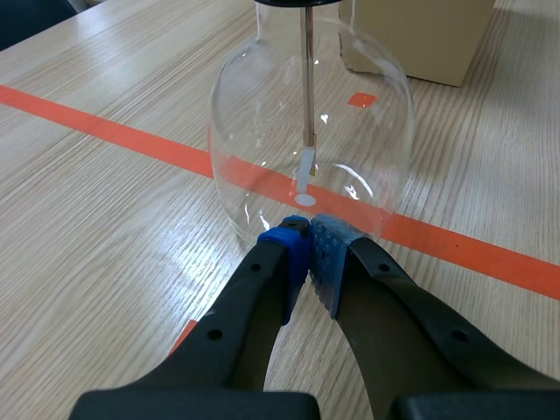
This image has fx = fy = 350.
* **depth of the surface at x=149, y=95 (cm):** 28.6
* **camera-nearest of the surface at x=430, y=152 and the surface at x=375, y=231:** surface at x=375, y=231
* **the surface at x=369, y=362 to the surface at x=375, y=231 dist (cm):** 8.7
* **the surface at x=332, y=360 observed depth (cm):** 14.6
